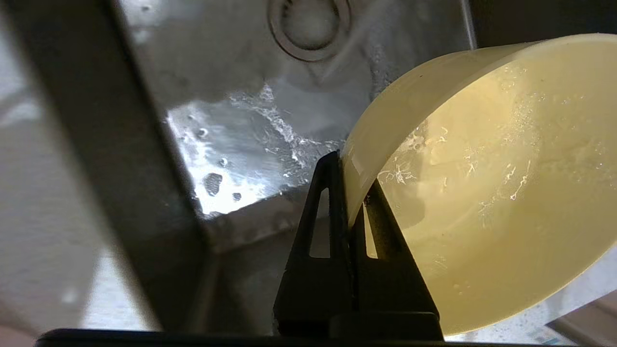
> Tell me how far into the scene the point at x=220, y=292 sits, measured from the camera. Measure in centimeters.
Depth: 37.6 cm.
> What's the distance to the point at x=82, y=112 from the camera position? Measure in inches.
Somewhere near 9.4 in.
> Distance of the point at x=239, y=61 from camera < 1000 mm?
Yep
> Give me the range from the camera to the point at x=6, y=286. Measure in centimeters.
Roughly 21.1 cm.
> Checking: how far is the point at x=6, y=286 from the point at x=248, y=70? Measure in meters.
About 0.337 m.
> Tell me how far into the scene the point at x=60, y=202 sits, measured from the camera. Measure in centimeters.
Close to 20.7 cm.
